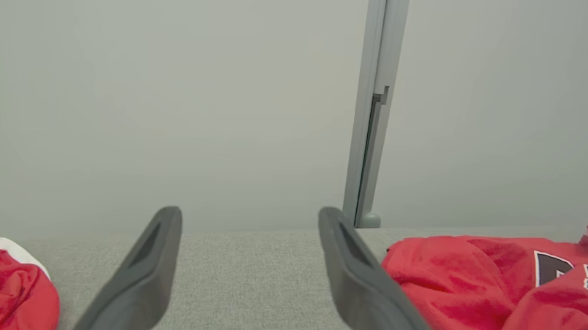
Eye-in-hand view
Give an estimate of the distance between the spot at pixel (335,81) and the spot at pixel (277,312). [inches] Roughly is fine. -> Roughly 18in in a straight line.
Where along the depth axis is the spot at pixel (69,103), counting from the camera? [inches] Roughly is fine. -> The spot at pixel (69,103) sits about 24in away.
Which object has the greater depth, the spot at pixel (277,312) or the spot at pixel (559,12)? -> The spot at pixel (559,12) is the more distant one.
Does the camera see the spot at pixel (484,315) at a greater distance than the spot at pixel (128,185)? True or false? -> false
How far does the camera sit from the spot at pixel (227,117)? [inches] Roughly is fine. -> Maybe 26in.
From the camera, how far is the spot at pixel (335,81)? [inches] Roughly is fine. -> It's 26in away.
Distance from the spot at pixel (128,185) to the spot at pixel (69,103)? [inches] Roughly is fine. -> The distance is about 7in.
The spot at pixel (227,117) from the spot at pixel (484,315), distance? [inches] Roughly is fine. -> They're about 20in apart.
